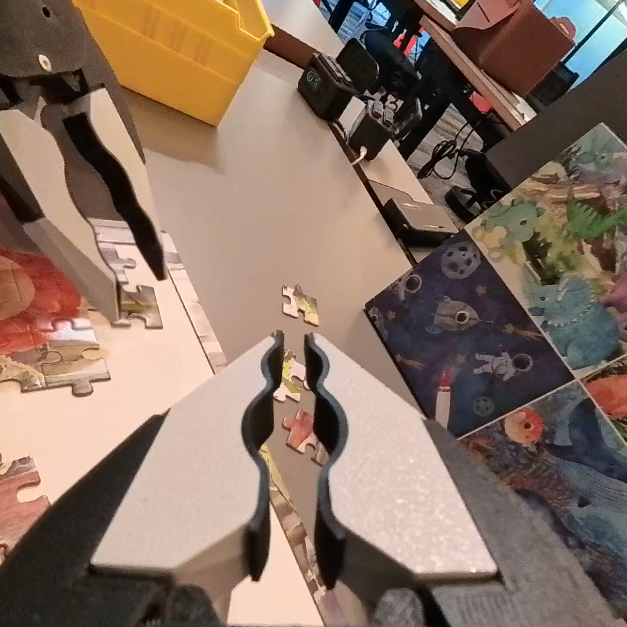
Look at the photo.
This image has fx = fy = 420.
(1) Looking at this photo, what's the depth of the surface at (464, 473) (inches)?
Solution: ~3.1 inches
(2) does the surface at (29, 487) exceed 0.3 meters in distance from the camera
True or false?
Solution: False
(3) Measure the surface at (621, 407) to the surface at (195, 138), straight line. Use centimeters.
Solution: ~42.9 centimeters
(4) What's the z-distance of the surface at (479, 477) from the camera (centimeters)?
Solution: ~7.8 centimeters
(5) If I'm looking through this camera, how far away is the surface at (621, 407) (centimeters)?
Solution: ~29.0 centimeters
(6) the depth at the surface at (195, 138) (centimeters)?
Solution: ~43.3 centimeters
